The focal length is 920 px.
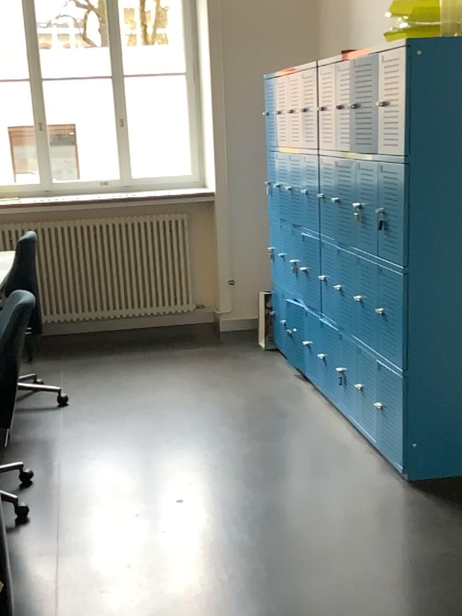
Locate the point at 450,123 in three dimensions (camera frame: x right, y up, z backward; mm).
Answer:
(834, 702, -3552)

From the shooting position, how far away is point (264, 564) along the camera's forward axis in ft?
10.2

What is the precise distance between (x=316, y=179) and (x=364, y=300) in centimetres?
76

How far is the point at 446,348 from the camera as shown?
3733 mm

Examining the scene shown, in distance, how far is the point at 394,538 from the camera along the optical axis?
3273 mm

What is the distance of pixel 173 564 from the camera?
3.14 metres

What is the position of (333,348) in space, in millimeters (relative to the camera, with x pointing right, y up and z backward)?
(500, -197, -4499)

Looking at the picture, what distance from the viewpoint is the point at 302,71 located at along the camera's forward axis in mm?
4838

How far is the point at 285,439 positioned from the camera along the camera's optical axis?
4347mm

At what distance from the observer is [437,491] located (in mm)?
3687

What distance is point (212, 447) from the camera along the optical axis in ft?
14.0

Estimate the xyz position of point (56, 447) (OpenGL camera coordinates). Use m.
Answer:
(-0.83, -0.66, -4.33)

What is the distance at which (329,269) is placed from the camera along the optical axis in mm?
4480
